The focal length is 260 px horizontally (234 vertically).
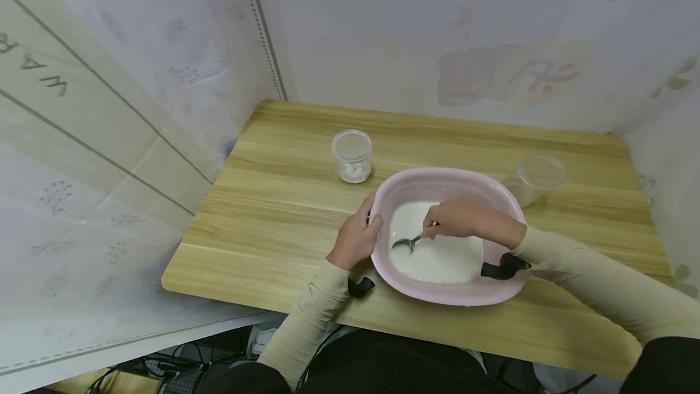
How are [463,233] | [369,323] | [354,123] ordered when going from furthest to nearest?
[354,123]
[369,323]
[463,233]

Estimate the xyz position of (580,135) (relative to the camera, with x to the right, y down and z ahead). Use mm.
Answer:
(552, -170, 632)

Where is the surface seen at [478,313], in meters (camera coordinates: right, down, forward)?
(0.221, 0.238, 0.468)

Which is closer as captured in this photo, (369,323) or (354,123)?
(369,323)

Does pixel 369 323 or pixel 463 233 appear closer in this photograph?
pixel 463 233

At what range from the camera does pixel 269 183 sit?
0.624 meters

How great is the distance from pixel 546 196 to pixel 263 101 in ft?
2.660

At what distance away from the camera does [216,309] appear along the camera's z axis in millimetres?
602

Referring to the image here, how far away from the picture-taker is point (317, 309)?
0.397 meters

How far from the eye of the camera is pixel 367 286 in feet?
1.536

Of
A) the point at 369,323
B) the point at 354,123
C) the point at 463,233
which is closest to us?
the point at 463,233

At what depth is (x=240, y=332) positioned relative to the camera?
989mm

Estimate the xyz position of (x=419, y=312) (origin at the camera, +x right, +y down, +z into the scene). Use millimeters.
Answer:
(116, 239, 476)

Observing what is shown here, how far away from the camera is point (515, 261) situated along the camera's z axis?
0.386 meters

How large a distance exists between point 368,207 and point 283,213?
0.215 m

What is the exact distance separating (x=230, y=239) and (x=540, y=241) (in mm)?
563

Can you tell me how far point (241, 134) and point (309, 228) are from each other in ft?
1.210

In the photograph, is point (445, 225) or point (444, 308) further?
point (444, 308)

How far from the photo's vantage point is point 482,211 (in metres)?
0.388

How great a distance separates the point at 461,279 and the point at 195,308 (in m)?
0.592

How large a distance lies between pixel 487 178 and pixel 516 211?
8.4 centimetres

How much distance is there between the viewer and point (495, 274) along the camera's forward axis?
406mm

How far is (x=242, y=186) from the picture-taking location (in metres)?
0.618
